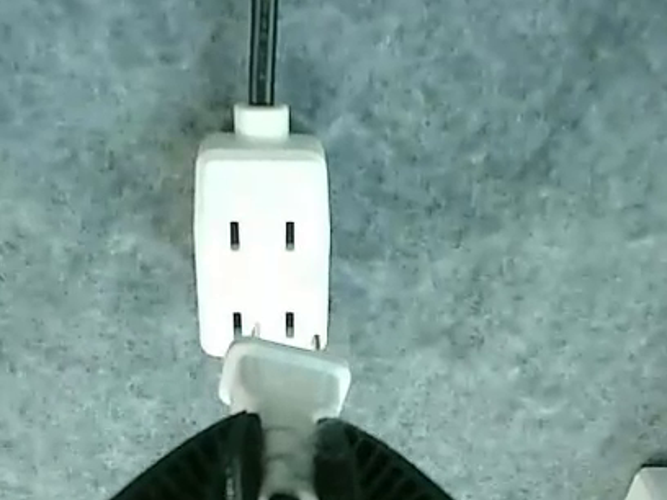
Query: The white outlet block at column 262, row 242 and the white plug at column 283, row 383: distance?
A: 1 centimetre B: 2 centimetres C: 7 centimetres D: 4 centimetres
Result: D
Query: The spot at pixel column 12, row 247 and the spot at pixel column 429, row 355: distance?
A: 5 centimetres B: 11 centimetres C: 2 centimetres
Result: B
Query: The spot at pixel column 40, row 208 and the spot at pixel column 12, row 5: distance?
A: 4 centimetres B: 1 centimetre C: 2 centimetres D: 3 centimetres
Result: A
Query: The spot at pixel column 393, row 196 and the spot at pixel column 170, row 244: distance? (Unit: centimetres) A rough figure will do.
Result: 5 centimetres.
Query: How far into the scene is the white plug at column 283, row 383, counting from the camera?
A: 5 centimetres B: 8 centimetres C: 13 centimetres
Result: C
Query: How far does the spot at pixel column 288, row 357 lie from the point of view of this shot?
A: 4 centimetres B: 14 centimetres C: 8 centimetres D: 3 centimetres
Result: B
